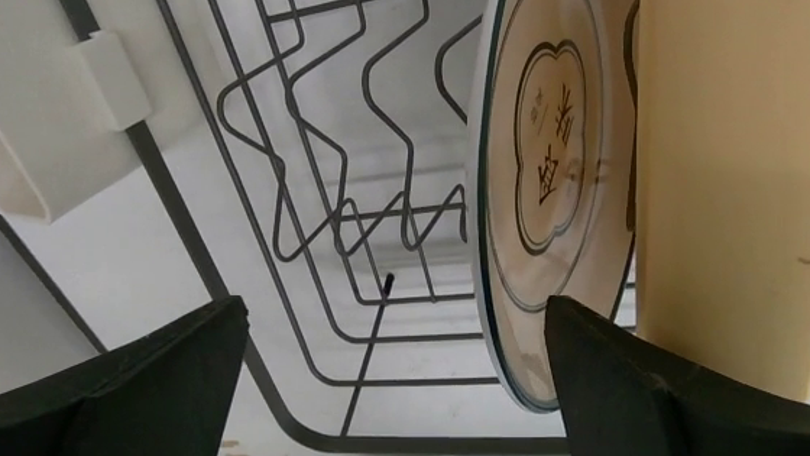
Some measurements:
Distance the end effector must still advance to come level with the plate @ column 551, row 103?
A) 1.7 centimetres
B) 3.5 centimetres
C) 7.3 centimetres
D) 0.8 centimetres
C) 7.3 centimetres
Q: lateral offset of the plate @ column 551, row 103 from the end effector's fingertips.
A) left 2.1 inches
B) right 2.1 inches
B) right 2.1 inches
